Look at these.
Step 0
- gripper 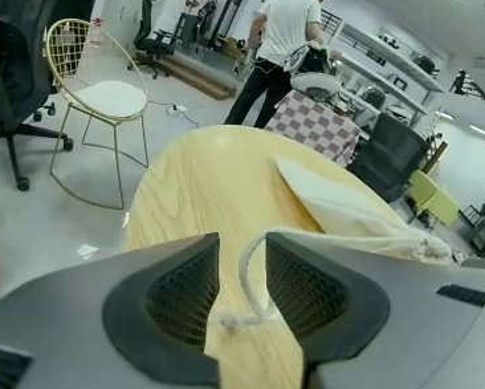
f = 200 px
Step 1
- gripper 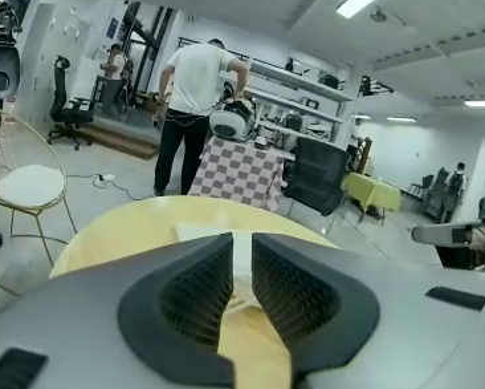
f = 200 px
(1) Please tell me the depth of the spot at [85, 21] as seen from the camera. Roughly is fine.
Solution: Approximately 201 centimetres
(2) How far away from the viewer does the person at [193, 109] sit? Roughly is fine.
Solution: Approximately 168 centimetres
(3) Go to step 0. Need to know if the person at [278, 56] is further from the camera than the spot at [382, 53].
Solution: No
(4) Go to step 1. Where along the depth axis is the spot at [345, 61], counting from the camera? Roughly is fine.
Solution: Approximately 327 centimetres
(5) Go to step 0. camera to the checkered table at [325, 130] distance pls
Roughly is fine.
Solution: Approximately 144 centimetres
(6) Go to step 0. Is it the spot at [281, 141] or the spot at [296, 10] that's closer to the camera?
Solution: The spot at [281, 141]
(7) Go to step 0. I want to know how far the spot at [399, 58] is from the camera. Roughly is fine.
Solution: Approximately 200 centimetres
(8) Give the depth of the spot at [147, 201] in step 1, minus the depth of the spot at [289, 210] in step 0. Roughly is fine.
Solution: 16 centimetres
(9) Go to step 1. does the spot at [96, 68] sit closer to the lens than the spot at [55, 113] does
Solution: No
